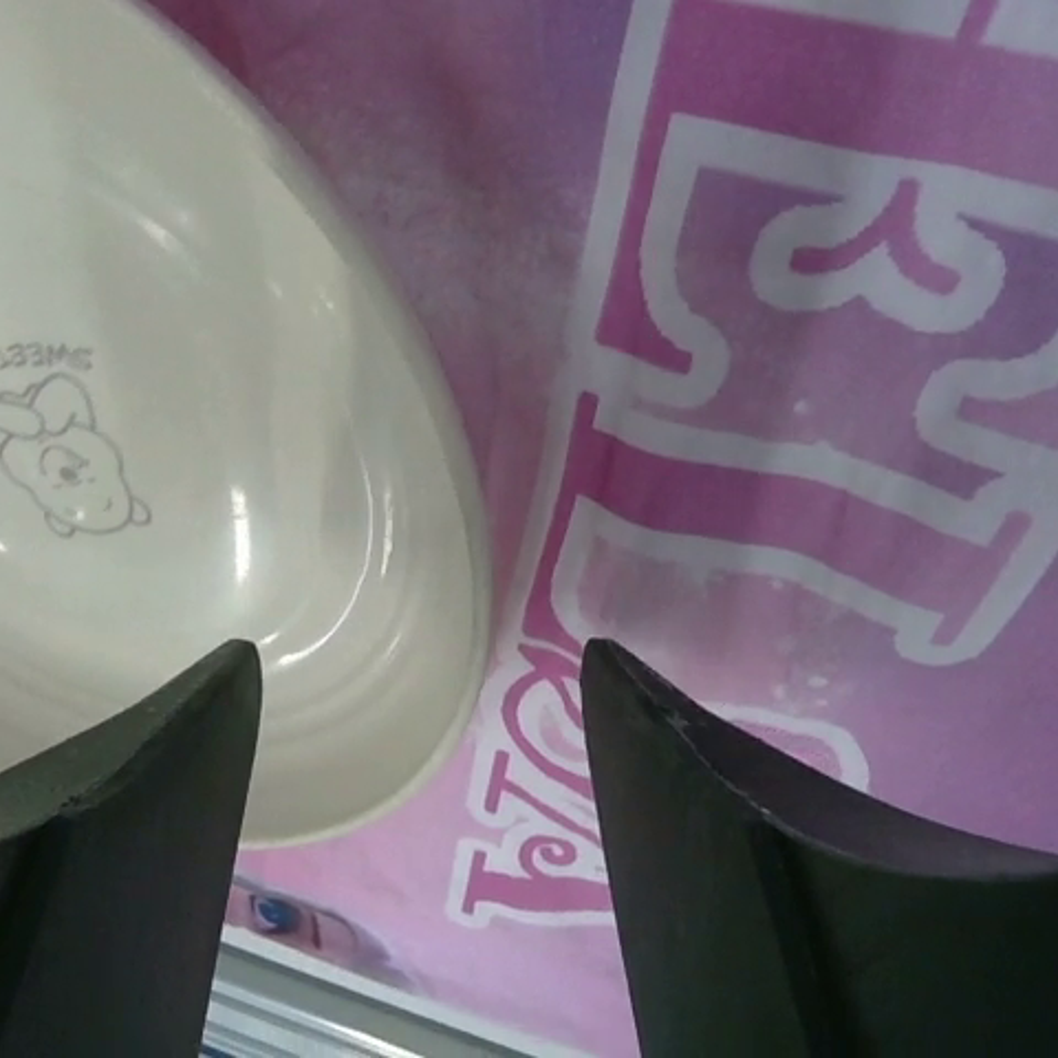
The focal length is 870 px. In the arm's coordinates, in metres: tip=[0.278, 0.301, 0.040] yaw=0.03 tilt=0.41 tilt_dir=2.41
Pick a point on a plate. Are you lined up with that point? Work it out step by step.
Plate: at (95, 408)
Where the gripper would land: (443, 605)
Gap right in the image ≈ -0.071 m
Gap up in the image ≈ 0.026 m
Image right, in the arm's axes = (cos(yaw), sin(yaw)) = (cos(0.03), sin(0.03)) = (1.000, 0.030)
Image up, in the arm's axes = (-sin(yaw), cos(yaw)) = (-0.030, 1.000)
Move = gap right × image right + gap up × image up = -0.071 × (1.000, 0.030) + 0.026 × (-0.030, 1.000) = (-0.072, 0.024) m
Target = tip + move = (0.278, 0.301) + (-0.072, 0.024) = (0.206, 0.325) m
Length of the move = √((-0.072)² + 0.024²) = 0.076 m
Lined up (within 0.02 m)? 0.076 ≥ 0.02, so no
